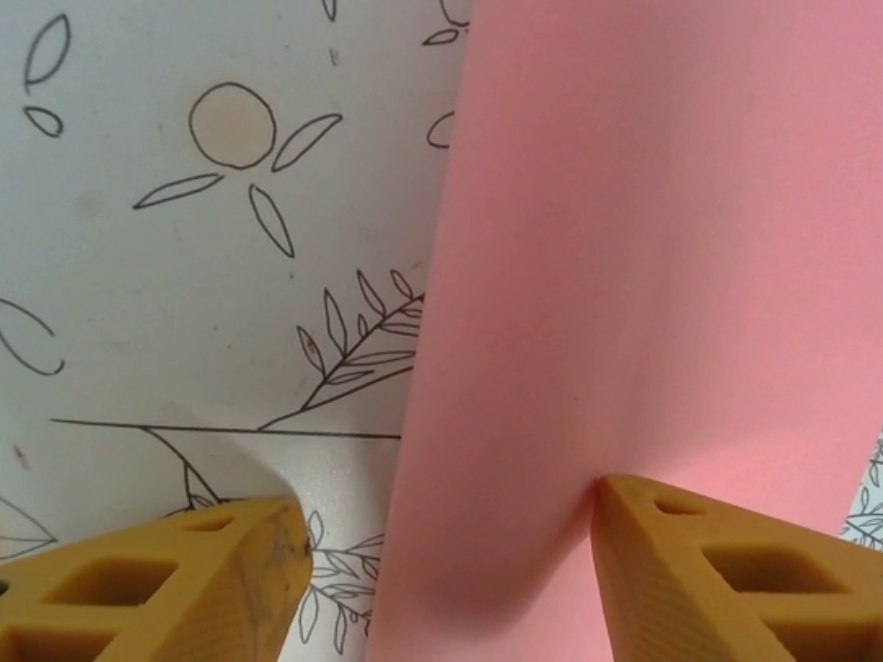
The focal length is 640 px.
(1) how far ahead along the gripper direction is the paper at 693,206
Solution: Approximately 0.010 metres.
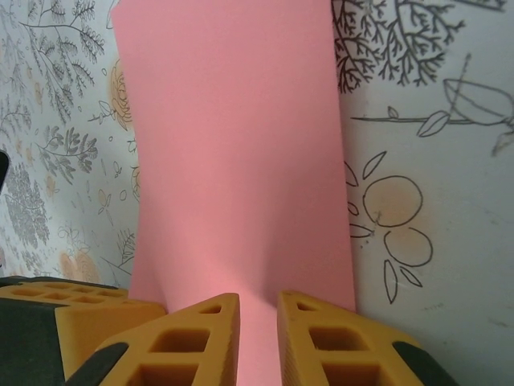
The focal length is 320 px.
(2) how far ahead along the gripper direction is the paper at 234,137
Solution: Approximately 0.022 metres.
